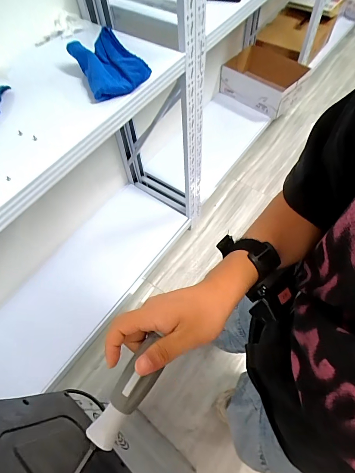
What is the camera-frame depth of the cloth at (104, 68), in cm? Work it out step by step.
Edges: (101, 28), (136, 88)
Real span across the view ≈ 16.8 cm
Span in the image = sqrt((136 - 101)^2 + (88 - 28)^2) = 69 px
Focal length ≈ 290 px
Depth = focal length * real span / span in the image = 290 * 16.8 / 69 = 70.6 cm
